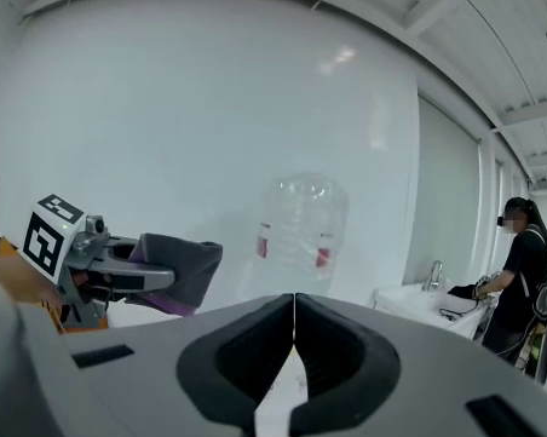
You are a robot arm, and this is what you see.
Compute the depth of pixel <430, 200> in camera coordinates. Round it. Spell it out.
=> one hundred twenty-five centimetres
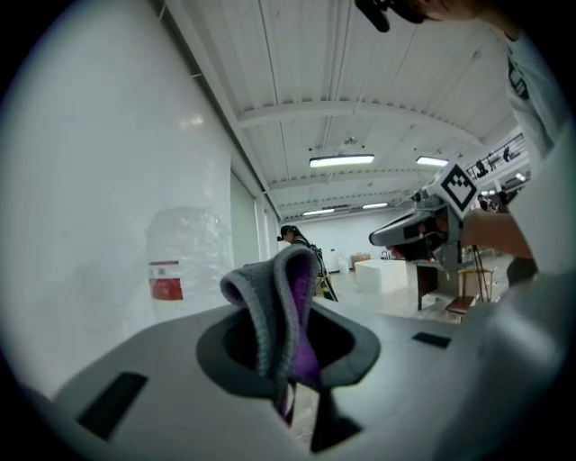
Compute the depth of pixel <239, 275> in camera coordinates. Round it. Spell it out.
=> eight centimetres
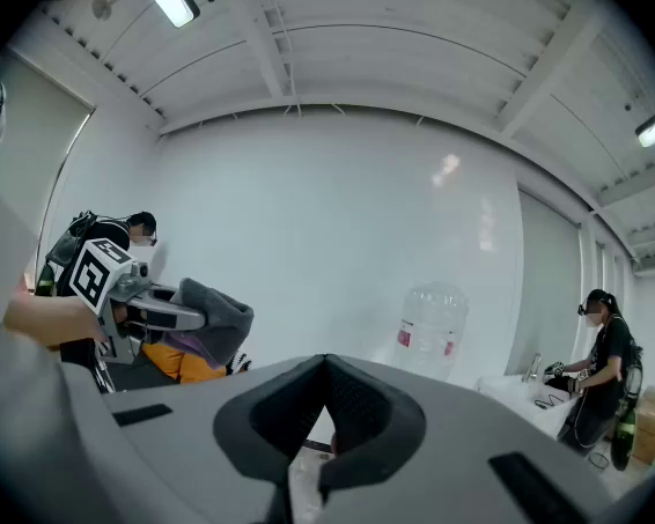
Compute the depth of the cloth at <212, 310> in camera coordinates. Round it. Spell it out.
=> twenty-one centimetres
